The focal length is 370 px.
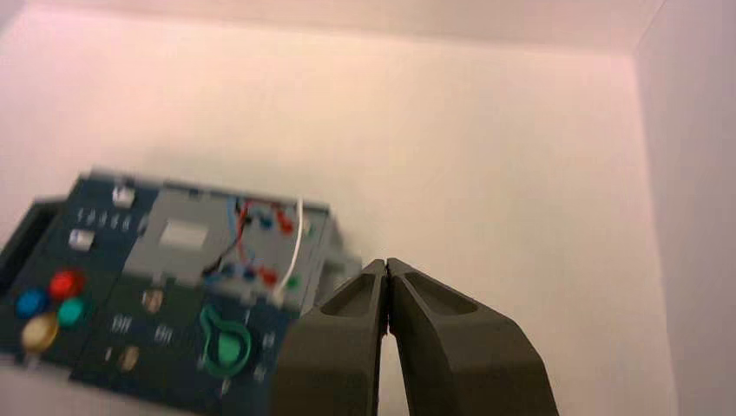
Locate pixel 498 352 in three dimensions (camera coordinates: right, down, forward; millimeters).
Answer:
(27, 28, 72)

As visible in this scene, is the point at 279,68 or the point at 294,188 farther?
the point at 279,68

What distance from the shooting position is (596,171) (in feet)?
1.585

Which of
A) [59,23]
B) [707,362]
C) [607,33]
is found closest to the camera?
[707,362]

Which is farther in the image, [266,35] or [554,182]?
[266,35]

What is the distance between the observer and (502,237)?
0.454m

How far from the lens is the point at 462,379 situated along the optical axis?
0.227ft

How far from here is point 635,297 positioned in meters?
0.412

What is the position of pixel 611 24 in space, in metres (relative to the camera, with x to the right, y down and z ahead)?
(0.364, -0.272, 0.535)

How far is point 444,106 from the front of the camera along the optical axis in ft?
1.788

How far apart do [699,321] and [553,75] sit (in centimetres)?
37.1

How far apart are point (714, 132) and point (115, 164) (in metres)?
0.758

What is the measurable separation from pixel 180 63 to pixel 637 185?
0.718 metres

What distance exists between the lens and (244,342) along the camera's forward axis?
326 mm

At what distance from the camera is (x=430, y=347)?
0.081 meters

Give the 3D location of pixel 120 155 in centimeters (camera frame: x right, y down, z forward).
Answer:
(-36.6, -8.3, 55.3)

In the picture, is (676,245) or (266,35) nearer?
(676,245)

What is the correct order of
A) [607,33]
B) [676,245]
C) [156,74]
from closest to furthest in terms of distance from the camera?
[676,245] < [607,33] < [156,74]

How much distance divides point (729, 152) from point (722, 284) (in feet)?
0.435

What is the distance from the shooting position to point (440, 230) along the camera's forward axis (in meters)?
0.463

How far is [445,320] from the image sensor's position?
0.277ft

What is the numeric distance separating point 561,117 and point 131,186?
57.0cm

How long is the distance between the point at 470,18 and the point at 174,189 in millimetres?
492
